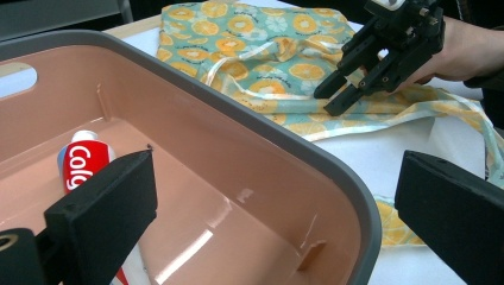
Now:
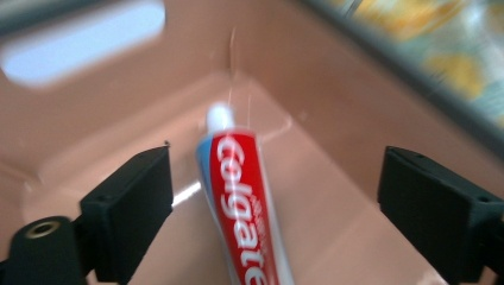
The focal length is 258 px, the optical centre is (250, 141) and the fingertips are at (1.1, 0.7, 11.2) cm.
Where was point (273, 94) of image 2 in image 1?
[139, 127]
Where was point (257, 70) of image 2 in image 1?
[125, 113]
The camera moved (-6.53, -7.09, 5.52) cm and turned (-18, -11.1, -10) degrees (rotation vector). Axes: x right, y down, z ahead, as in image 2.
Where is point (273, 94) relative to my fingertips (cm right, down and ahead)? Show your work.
Same point in image 1: (139, 127)
Lens distortion: small
With the camera's turn undone = (139, 127) rotated by (18, 11.1, 10) degrees = (199, 30)
Parallax in x = 199 - 273 = -74 px
Pixels from centre = 199 - 250 = -51 px
Depth = (focal length * move right - pixels from centre * move ahead) / parallax = (258 * (-6.53) - (-51) * 5.52) / (-74) = (-1684.74 - (-281.52)) / (-74) = -1403.22 / (-74) = 19.0 cm
Right of the camera = (x - centre x) * depth / focal length = (273 - 250) * 19.0 / 258 = 1.7 cm
Down from the camera = (y - centre y) * depth / focal length = (94 - 141) * 19.0 / 258 = -3.5 cm
Offset = (right, down, depth) - fingertips = (1.7, -3.5, 19.0) - (1.1, 0.7, 11.2) = (0.6, -4.2, 7.8) cm
Between the fingers? no
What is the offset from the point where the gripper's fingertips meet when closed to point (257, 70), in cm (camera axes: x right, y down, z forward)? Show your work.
Same point in image 1: (125, 113)
Lens distortion: small
With the camera's turn undone = (125, 113) rotated by (18, 11.1, 10) degrees = (187, 12)
Parallax in x = 187 - 257 = -70 px
Pixels from centre = 187 - 250 = -63 px
Depth = (focal length * move right - pixels from centre * move ahead) / parallax = (258 * (-6.53) - (-63) * 5.52) / (-70) = (-1684.74 - (-347.76)) / (-70) = -1336.98 / (-70) = 19.1 cm
Right of the camera = (x - centre x) * depth / focal length = (257 - 250) * 19.1 / 258 = 0.5 cm
Down from the camera = (y - centre y) * depth / focal length = (70 - 141) * 19.1 / 258 = -5.3 cm
Offset = (right, down, depth) - fingertips = (0.5, -5.3, 19.1) - (1.1, 0.7, 11.2) = (-0.6, -6.0, 7.9) cm
Between the fingers? no
